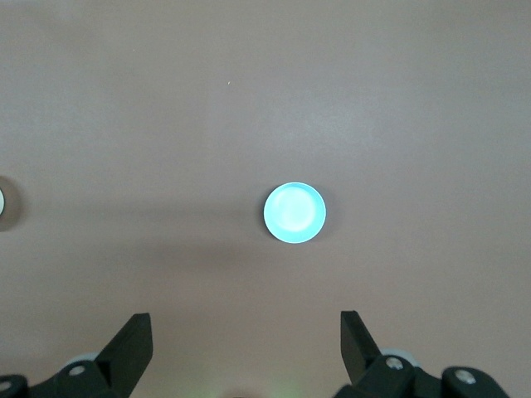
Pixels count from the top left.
The physical width of the blue bowl @ 294,212 comes out to 4.9 inches.
The camera sees the white bowl @ 1,204 at a depth of 26.1 inches.
